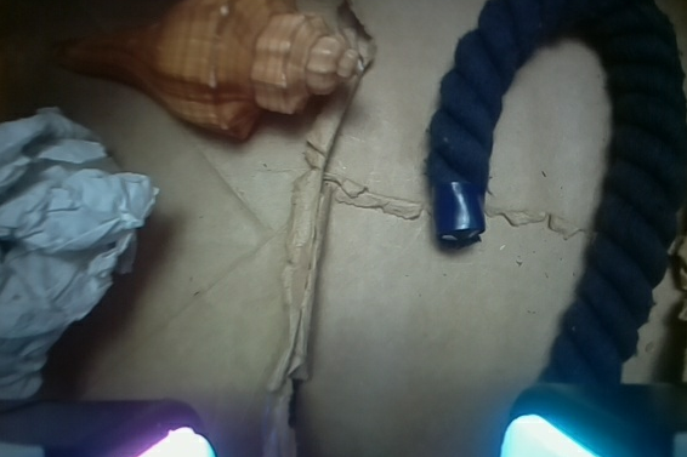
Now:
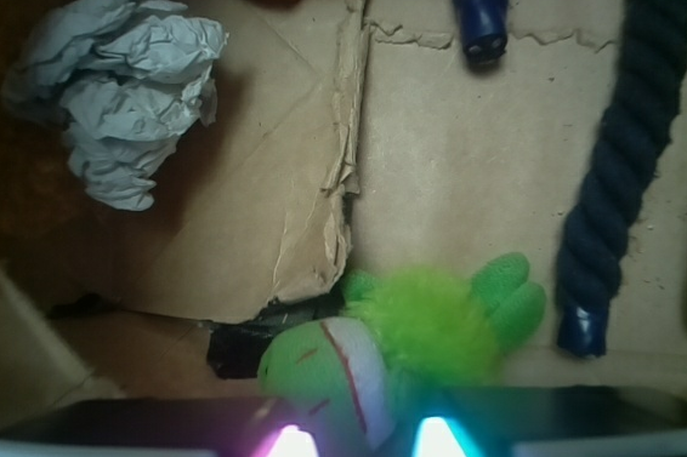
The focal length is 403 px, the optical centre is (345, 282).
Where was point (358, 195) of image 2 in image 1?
[307, 379]
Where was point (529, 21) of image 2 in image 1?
[502, 198]
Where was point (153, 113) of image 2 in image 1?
[46, 299]
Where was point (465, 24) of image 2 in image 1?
[440, 209]
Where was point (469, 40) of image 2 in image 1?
[444, 229]
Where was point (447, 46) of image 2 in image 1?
[415, 217]
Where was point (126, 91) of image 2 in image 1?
[12, 264]
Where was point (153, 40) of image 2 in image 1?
[53, 208]
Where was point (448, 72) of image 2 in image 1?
[414, 245]
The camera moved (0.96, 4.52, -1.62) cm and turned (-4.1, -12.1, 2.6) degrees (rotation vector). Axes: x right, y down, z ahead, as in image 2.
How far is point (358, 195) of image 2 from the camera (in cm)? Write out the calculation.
Same point in image 1: (307, 379)
Lens distortion: small
Without the rotation = (307, 379) rotated by (4.1, 12.1, -2.6) degrees = (396, 349)
Shift in y = 349 − 195 = 154 px
Pixels from centre = 349 − 282 = 67 px
Depth = (focal length × move down − pixels from centre × move ahead) / shift = (403 × 4.52 − 67 × (-1.62)) / 154 = (1821.56 − (-108.54)) / 154 = 1930.1 / 154 = 12.5 cm
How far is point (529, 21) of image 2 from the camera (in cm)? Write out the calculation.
Same point in image 1: (502, 198)
Lens distortion: too large to triangulate
Depth by eye ≈ 11.5 cm
